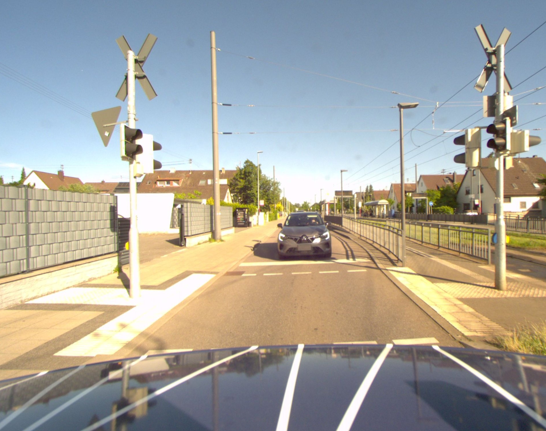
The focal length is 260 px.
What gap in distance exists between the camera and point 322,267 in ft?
25.6

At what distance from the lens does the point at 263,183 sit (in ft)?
133

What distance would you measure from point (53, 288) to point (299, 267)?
5.50 m

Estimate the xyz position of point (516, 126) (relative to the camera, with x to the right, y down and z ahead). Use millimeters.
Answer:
(4190, -1529, 4034)

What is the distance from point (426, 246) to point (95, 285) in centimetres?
1111

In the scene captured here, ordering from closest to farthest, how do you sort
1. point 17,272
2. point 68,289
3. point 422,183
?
point 17,272, point 68,289, point 422,183

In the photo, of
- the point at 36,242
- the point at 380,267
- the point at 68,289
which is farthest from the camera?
the point at 380,267

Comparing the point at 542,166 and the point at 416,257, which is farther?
the point at 542,166

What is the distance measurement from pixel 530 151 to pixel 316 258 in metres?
6.52

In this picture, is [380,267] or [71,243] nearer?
[71,243]

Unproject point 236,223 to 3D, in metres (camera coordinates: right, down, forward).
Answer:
(-3.56, 0.78, 27.79)

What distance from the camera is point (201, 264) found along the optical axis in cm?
874

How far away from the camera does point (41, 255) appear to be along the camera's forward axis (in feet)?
17.1

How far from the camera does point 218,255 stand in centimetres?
1049

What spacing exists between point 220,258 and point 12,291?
566 centimetres

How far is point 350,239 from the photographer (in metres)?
14.1

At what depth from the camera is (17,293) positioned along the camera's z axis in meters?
4.72

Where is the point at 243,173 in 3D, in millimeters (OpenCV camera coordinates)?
(-4152, -6468, 40690)

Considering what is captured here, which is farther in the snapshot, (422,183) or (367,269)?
(422,183)

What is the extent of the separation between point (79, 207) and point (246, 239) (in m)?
10.6

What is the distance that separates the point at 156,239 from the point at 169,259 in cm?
794

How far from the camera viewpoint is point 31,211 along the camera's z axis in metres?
5.06

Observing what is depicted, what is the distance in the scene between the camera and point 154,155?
543 cm
